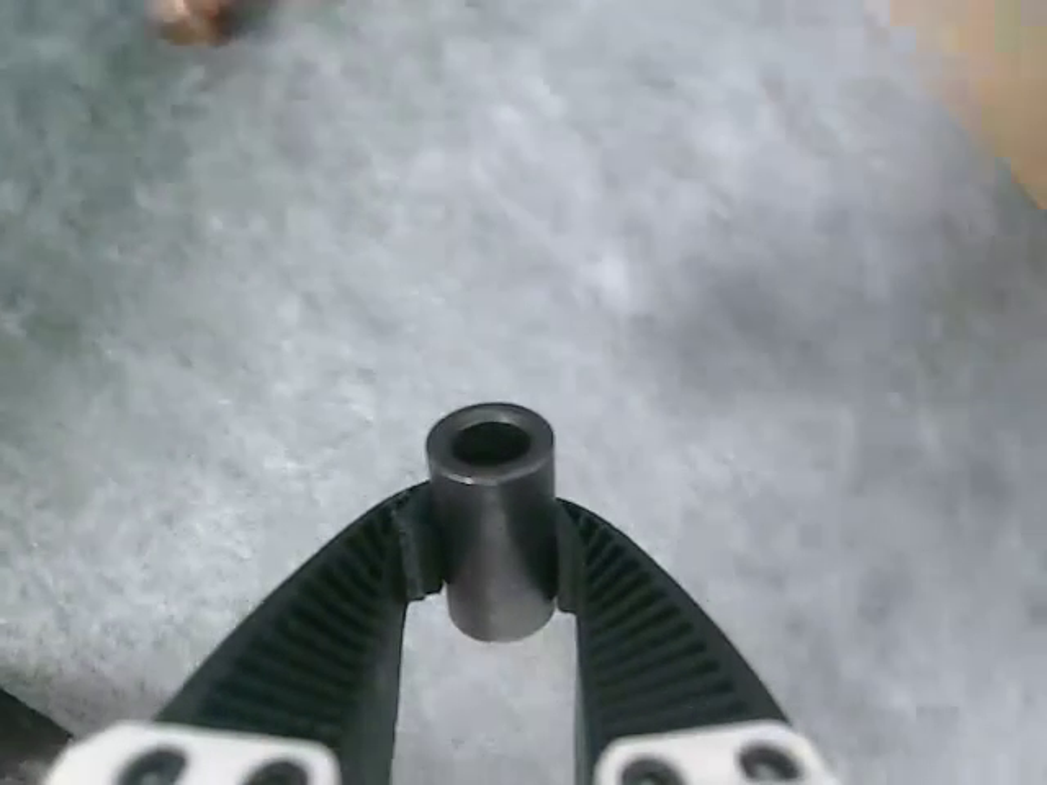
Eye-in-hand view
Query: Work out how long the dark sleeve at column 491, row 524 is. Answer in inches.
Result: 1.6
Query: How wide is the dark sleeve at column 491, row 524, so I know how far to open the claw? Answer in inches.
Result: 0.7
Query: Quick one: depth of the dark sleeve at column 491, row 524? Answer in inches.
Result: 4.5
